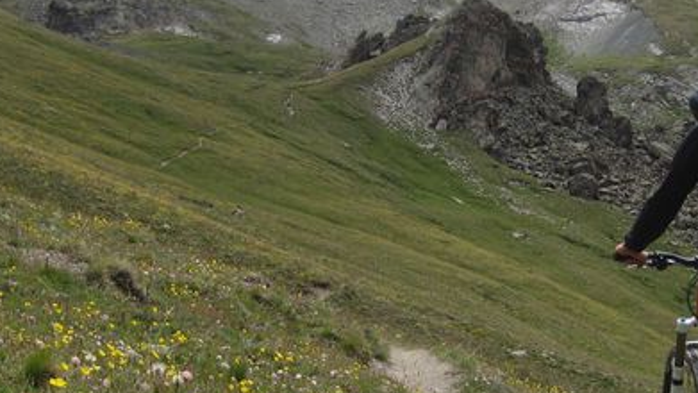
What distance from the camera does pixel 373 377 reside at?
16.0 m

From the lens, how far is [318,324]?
72.1 ft

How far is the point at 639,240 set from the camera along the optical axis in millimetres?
9123

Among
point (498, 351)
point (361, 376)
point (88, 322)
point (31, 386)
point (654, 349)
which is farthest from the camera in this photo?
point (654, 349)

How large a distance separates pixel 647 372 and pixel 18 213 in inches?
1171

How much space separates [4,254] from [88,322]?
438 centimetres

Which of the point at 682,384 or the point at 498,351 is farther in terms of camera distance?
the point at 498,351

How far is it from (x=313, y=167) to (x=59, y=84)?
22040 millimetres

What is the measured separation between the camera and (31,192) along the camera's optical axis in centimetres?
3739

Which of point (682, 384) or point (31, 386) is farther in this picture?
point (682, 384)

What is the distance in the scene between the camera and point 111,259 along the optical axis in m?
18.7

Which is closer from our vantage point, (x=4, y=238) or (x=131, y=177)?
(x=4, y=238)

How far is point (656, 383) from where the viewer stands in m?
38.6

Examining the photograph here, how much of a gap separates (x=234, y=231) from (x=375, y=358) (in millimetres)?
21574

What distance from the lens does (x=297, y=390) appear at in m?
11.9

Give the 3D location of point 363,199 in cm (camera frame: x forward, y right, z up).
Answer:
(7335, 119, -24)

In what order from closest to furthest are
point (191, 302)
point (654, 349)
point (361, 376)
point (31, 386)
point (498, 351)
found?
point (31, 386)
point (361, 376)
point (191, 302)
point (498, 351)
point (654, 349)

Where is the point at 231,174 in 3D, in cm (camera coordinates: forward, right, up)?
(6774, -822, 152)

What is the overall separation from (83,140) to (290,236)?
22.0 metres

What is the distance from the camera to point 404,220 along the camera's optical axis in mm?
68690

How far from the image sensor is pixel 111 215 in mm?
37032

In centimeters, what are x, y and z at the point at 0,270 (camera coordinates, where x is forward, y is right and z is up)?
(1562, -553, -121)

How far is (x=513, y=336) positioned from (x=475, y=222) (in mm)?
41745
